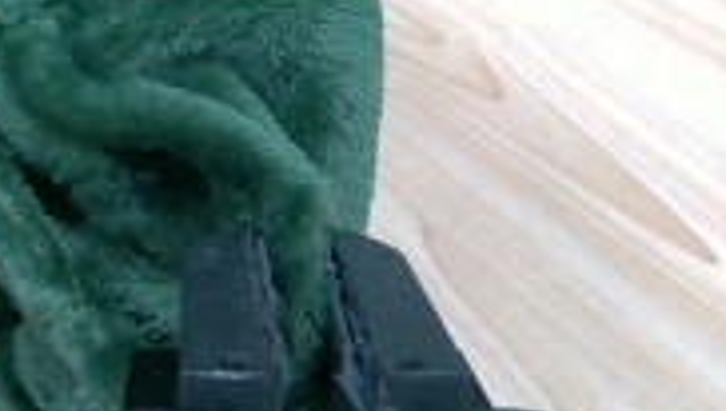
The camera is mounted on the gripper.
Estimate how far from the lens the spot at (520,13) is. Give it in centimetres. around 28.3 centimetres
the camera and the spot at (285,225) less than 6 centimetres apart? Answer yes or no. no
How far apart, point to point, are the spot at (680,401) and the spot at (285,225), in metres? around 0.153 metres
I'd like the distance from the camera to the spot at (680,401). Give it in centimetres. around 22.0 centimetres
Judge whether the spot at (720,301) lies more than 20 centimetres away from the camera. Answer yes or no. yes
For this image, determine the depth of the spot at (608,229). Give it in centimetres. around 24.4 centimetres
